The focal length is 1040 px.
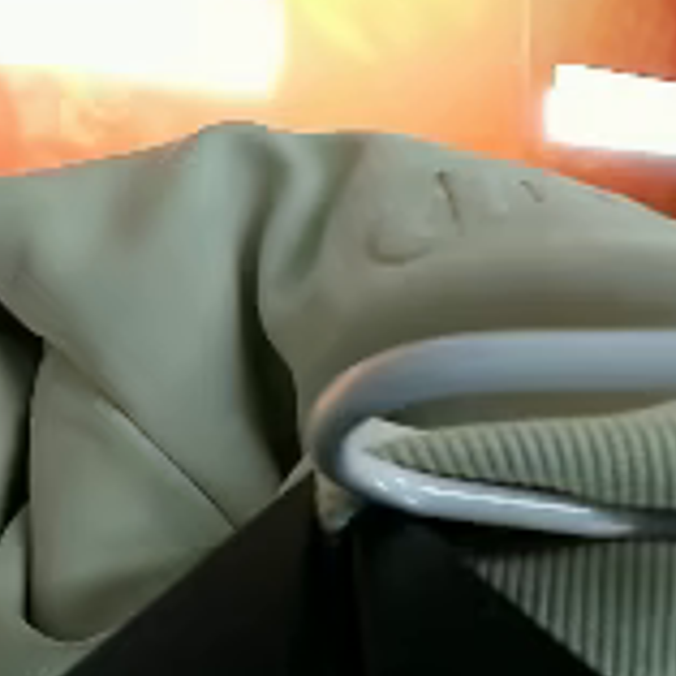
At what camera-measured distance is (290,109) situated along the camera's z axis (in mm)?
425

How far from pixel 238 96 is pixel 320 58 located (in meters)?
0.044

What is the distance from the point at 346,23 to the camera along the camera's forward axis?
1.449ft

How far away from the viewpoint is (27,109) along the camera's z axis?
0.367 m

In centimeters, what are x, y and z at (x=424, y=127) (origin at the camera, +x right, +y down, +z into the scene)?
(3.8, -9.4, 46.2)

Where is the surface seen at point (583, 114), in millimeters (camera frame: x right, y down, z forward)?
(120, -110, 512)

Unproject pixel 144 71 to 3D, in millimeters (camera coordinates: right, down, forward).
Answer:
(-73, -101, 391)

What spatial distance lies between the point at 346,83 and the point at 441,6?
2.61 inches

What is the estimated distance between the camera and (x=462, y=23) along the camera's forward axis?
47.7 centimetres

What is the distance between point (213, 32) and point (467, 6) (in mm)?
133

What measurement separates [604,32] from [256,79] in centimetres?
20.2

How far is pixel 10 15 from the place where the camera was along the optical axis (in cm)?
36.5

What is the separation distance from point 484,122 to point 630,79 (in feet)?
0.329

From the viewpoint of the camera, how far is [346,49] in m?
0.442

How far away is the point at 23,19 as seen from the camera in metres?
0.368

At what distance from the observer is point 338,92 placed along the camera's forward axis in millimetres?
439

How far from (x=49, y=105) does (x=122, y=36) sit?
0.041 meters

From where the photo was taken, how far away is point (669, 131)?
0.545 m
